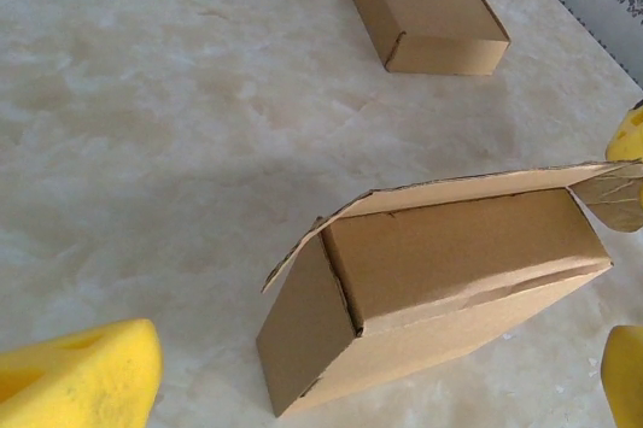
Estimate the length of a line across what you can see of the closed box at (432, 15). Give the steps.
Real size ≈ 17.4 cm
Opposite edges: (357, 7), (502, 24)
Size in pixels = √((502 - 357)² + (24 - 7)²) = 146 px
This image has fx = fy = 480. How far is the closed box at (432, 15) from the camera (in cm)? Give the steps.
Distance from the camera = focal length × real size / size in pixels = 480 × 17.4 / 146 = 57.2 cm
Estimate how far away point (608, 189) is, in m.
0.252
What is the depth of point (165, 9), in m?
0.452
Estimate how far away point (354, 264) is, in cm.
18.5
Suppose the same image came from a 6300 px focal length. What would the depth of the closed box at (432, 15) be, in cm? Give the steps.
Distance from the camera = focal length × real size / size in pixels = 6300 × 17.4 / 146 = 750.8 cm
